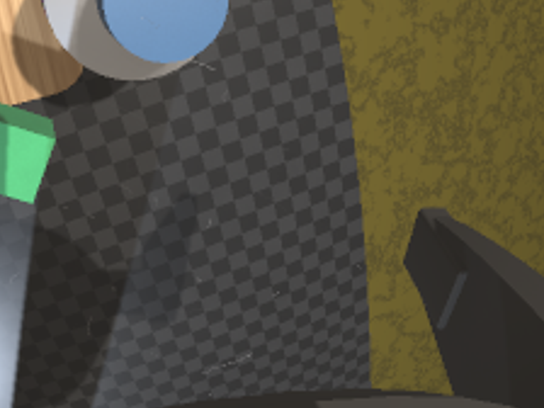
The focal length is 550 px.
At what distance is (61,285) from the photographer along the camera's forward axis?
0.885ft

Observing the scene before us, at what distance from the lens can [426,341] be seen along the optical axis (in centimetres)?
154.9

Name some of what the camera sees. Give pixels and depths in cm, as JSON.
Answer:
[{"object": "block", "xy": [10, 151], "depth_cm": 20.0}]

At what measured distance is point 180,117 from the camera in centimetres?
25.9

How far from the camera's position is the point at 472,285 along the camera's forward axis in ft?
0.337

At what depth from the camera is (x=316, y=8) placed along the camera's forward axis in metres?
0.264

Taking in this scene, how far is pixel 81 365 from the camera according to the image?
297mm

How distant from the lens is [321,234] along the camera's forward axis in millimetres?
326
